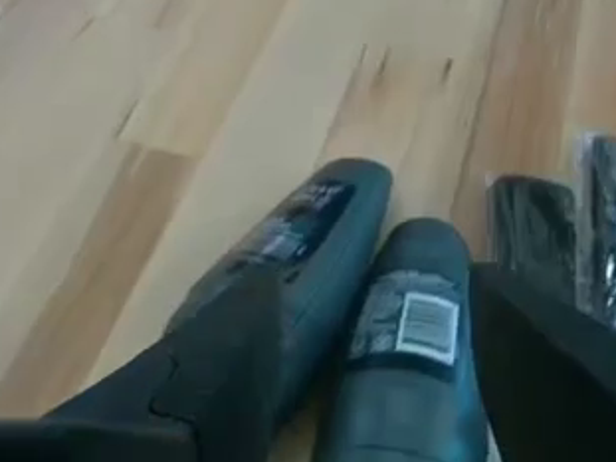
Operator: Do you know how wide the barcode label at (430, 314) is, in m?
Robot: Approx. 0.015 m
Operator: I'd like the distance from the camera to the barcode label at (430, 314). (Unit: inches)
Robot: Approx. 7.0 in
